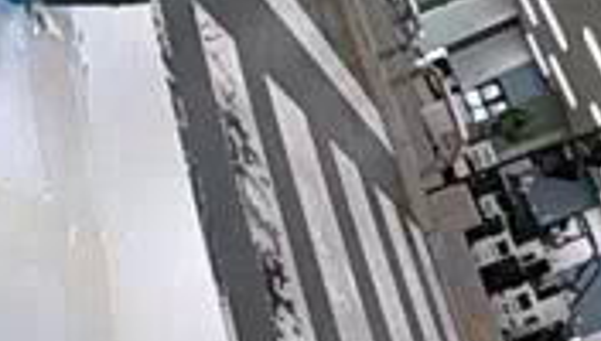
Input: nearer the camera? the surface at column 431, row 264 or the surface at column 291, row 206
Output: The surface at column 291, row 206.
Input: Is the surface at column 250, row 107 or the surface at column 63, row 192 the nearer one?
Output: The surface at column 63, row 192.
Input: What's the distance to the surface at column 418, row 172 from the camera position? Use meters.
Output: 7.29 m.
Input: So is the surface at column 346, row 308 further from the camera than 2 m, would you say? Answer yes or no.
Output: Yes.
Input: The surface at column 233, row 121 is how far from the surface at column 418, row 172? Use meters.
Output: 4.22 m.
